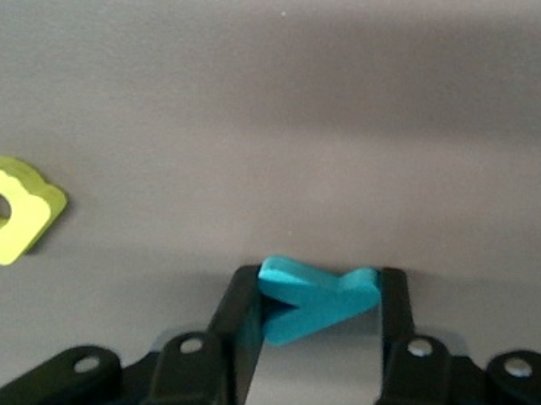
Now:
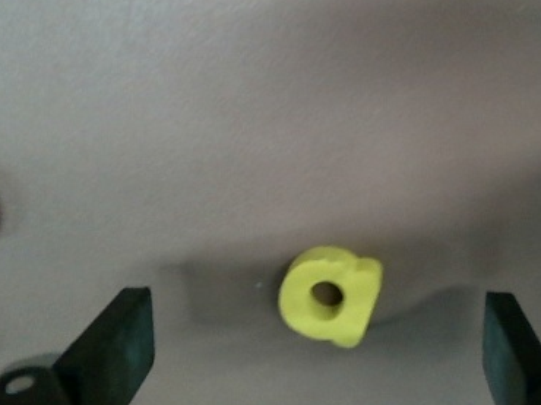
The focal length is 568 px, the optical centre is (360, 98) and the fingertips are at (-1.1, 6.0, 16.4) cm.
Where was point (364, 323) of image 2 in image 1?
[25, 248]
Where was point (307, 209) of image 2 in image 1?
[11, 117]
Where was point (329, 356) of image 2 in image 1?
out of view
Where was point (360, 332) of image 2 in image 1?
[17, 253]
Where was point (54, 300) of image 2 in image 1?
out of view
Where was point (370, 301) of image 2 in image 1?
[37, 228]
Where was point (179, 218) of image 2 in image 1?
out of view
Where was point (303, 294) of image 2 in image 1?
out of view
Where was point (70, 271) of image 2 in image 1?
out of view
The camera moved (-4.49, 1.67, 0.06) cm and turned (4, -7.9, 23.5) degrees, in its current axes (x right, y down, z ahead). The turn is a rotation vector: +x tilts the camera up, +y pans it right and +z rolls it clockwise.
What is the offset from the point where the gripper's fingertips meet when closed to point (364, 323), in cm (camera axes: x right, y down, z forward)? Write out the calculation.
Same point in image 1: (25, 248)
Lens distortion: small
Corrected for the turn = (25, 248) rotated by (-4, 7.9, -23.5) degrees = (204, 383)
Parallax in x = 204 - 364 = -160 px
Pixels from centre = 204 - 360 = -156 px
Depth = (focal length · move right - pixels from centre · move ahead) / parallax = (568 · (-4.49) - (-156) · 0.06) / (-160) = (-2550.32 - (-9.36)) / (-160) = -2540.96 / (-160) = 15.9 cm
Right of the camera = (x - centre x) · depth / focal length = (364 - 360) · 15.9 / 568 = 0.1 cm
Down from the camera = (y - centre y) · depth / focal length = (323 - 98) · 15.9 / 568 = 6.3 cm
Offset = (right, down, depth) - fingertips = (0.1, 6.3, 15.9) - (-1.1, 6.0, 16.4) = (1.2, 0.3, -0.5) cm
Between the fingers? yes
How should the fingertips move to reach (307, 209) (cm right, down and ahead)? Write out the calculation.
Same point in image 1: (11, 117)
Lens distortion: small
Corrected for the turn = (11, 117) rotated by (-4, 7.9, -23.5) degrees = (147, 268)
Parallax in x = 147 - 307 = -160 px
Pixels from centre = 147 - 360 = -213 px
Depth = (focal length · move right - pixels from centre · move ahead) / parallax = (568 · (-4.49) - (-213) · 0.06) / (-160) = (-2550.32 - (-12.78)) / (-160) = -2537.54 / (-160) = 15.9 cm
Right of the camera = (x - centre x) · depth / focal length = (307 - 360) · 15.9 / 568 = -1.5 cm
Down from the camera = (y - centre y) · depth / focal length = (209 - 98) · 15.9 / 568 = 3.1 cm
Offset = (right, down, depth) - fingertips = (-1.5, 3.1, 15.9) - (-1.1, 6.0, 16.4) = (-0.4, -2.9, -0.5) cm
Between the fingers? no
